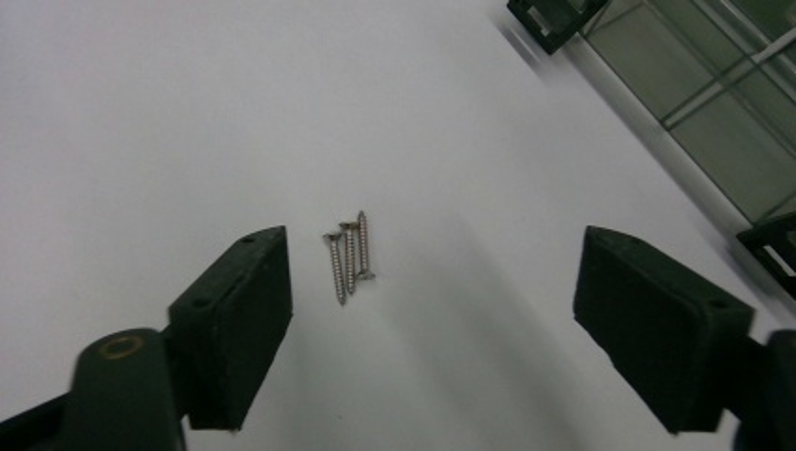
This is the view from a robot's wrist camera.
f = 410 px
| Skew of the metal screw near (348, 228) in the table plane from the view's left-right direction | 90 degrees |
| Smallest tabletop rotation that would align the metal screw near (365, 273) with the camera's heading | 3 degrees |
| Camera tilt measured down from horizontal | 76 degrees |
